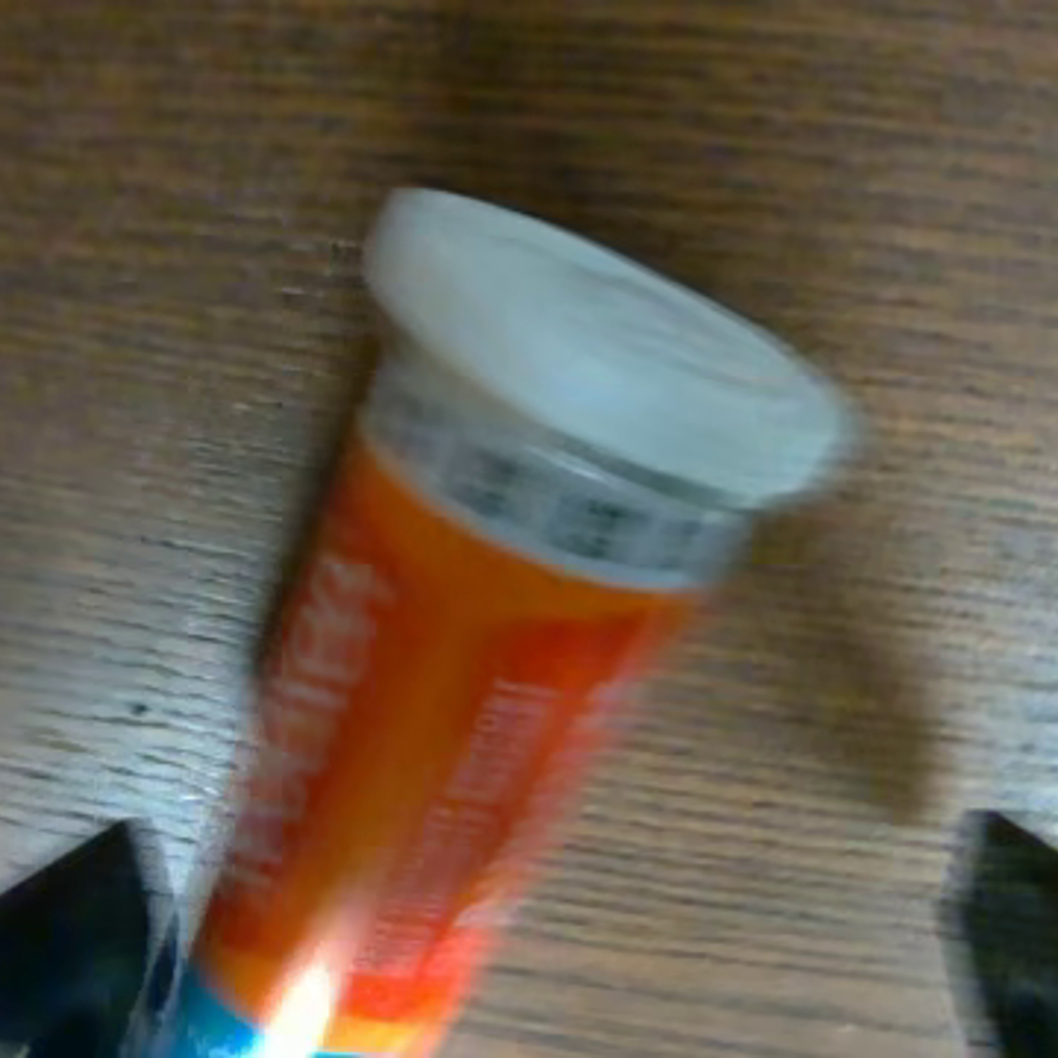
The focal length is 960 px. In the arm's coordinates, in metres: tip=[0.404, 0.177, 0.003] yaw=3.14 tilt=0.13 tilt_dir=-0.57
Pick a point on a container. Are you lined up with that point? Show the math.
Container: pixel (586, 424)
Where the gripper would land: (573, 783)
Error right in the image ≈ 0.004 m
Error up in the image ≈ 0.049 m
Image right, in the arm's axes = (cos(yaw), sin(yaw)) = (cos(3.14), sin(3.14)) = (-1.000, 0.002)
Image up, in the arm's axes = (-sin(yaw), cos(yaw)) = (-0.002, -1.000)
Move = error right × image right + error up × image up = 0.004 × (-1.000, 0.002) + 0.049 × (-0.002, -1.000) = (-0.004, -0.049) m
Target = tip + move = (0.404, 0.177) + (-0.004, -0.049) = (0.400, 0.128) m
Distance to move = √((-0.004)² + (-0.049)²) = 0.049 m
Lined up (within 0.02 m)? 0.049 ≥ 0.02, so no
